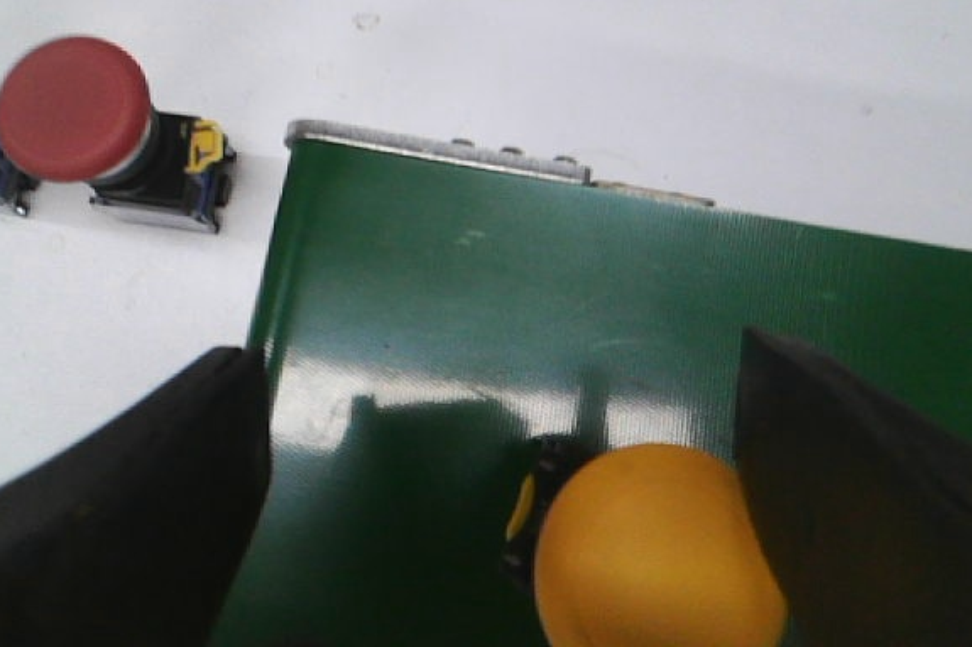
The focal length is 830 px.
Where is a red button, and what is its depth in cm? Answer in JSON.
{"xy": [71, 105], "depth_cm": 20.8}
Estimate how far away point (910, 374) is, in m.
0.205
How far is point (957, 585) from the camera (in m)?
0.072
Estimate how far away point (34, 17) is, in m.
0.295
